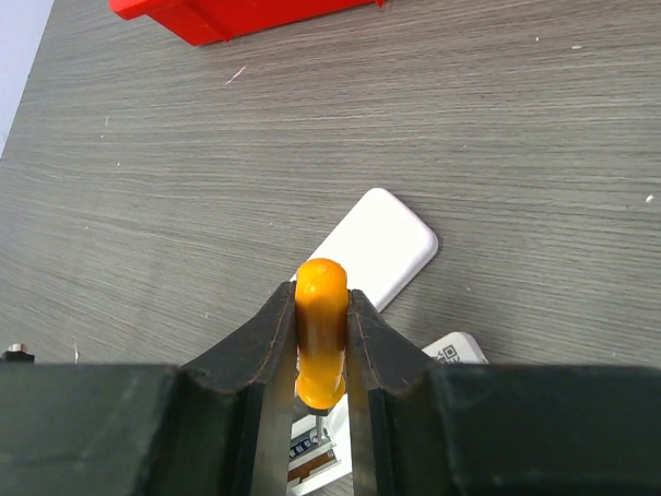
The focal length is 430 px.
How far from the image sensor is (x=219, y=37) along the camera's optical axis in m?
0.366

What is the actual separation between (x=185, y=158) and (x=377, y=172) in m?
0.188

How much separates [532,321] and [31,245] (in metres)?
0.517

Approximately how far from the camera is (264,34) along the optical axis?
351 millimetres

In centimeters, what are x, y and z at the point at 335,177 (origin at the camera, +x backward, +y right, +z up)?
(-28.5, 0.4, 4.7)

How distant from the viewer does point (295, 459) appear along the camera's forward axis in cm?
23.5

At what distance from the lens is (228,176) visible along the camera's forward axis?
1.107 feet

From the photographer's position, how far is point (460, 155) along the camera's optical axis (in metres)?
0.244

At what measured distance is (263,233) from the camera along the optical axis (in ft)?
1.005

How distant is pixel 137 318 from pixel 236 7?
0.260 m

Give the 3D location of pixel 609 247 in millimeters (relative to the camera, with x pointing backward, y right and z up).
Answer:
(-198, 130, 0)

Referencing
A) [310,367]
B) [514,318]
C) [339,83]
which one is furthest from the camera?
[339,83]

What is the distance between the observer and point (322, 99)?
1.001 feet

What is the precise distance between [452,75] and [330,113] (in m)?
0.086

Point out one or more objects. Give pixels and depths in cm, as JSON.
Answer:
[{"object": "orange screwdriver handle", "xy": [322, 333], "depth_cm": 12.8}]

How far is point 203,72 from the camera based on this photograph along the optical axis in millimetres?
383

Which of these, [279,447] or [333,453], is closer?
[279,447]

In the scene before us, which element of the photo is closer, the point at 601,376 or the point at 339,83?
the point at 601,376
